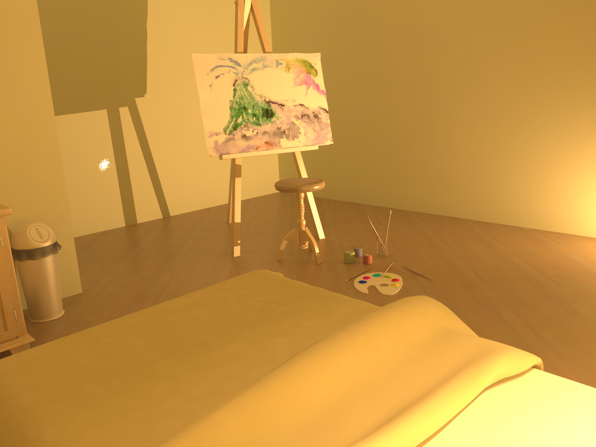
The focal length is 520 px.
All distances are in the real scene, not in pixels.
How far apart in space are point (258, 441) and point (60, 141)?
12.9 feet

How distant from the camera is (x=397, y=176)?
16.3ft

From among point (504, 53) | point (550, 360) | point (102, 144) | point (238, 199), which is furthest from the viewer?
point (102, 144)

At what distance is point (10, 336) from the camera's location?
7.50 ft

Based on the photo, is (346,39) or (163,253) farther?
(346,39)

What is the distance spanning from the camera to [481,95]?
4.23m

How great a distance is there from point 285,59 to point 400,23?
134 cm

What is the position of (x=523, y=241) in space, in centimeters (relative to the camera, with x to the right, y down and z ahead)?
(167, 14, 382)

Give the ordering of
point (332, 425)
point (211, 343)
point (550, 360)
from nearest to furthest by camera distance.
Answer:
point (332, 425), point (211, 343), point (550, 360)

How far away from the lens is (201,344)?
1.54 m

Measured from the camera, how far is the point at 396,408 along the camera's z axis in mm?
1188

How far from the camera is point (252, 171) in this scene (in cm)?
587

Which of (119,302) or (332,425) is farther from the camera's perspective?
(119,302)

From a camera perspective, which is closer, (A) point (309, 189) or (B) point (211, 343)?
(B) point (211, 343)

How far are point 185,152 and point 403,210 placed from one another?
225 centimetres

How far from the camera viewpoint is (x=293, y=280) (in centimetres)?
202

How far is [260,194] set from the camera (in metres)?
6.00

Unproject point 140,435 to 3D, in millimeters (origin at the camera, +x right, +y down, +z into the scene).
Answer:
(-346, 466, 1135)

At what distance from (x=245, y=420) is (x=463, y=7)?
4042mm

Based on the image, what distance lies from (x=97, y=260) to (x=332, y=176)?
8.72 feet

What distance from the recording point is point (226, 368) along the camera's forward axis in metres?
1.40

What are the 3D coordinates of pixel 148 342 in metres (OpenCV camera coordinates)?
(-0.45, 0.36, 1.57)

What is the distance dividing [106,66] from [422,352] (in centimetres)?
407
